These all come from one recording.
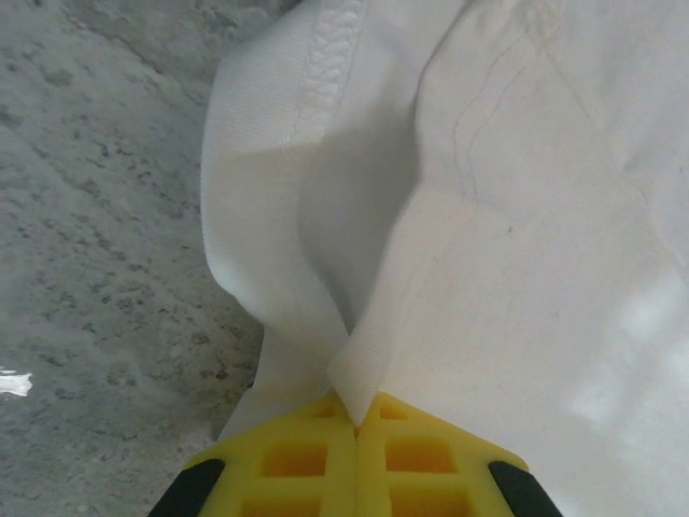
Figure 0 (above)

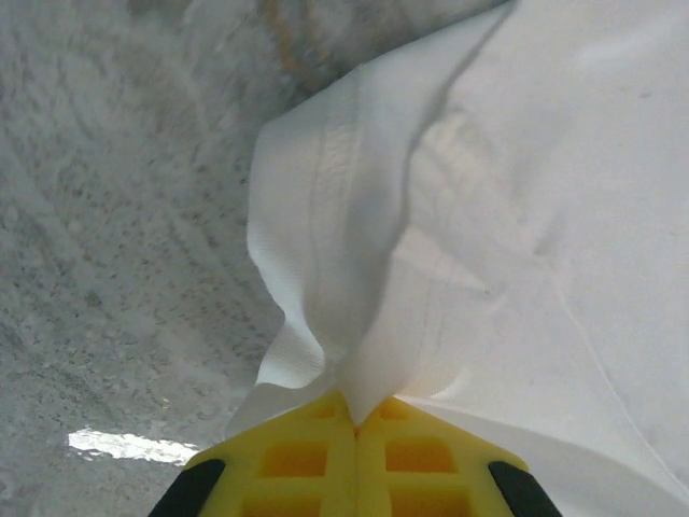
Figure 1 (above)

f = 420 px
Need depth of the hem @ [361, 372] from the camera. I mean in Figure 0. ~8.3 cm.
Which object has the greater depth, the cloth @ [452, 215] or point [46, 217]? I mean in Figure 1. The cloth @ [452, 215].
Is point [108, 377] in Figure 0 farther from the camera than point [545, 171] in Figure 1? Nope.
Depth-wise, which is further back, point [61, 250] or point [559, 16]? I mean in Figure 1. Point [559, 16].
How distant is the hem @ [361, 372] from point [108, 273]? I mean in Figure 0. ~5.3 cm.
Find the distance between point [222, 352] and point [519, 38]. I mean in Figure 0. ~10.2 cm.
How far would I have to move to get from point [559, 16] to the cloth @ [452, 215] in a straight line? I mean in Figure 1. ~9.0 cm.
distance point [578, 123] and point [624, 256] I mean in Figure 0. ~4.6 cm.
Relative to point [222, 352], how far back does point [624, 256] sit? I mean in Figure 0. ~3.6 cm.
